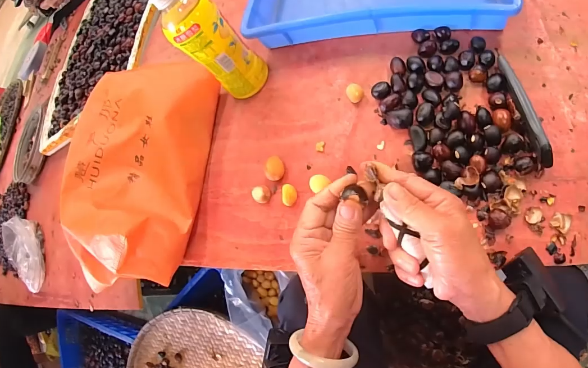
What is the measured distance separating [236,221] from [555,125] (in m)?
0.41

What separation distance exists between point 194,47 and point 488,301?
0.39m

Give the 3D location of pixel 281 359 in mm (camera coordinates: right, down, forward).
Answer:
(-21, 176, 322)

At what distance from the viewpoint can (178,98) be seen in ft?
1.50

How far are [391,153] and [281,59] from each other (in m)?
0.22

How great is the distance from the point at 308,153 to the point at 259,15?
0.23m

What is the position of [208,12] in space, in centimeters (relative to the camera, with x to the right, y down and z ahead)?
(-10.7, -19.1, 35.0)

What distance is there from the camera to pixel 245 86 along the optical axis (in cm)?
45.9

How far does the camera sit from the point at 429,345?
0.64m

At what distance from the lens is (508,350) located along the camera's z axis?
0.23 m

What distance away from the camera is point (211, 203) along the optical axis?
46.6cm

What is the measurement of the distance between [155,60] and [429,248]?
615mm

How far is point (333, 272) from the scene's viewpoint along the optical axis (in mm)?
277

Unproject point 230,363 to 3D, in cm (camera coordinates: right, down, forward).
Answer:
(-16.3, 38.7, 68.9)

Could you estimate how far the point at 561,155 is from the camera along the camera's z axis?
300 mm

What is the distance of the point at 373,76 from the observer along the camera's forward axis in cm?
41.4

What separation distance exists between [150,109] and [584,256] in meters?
0.58

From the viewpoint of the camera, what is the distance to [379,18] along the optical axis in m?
0.40
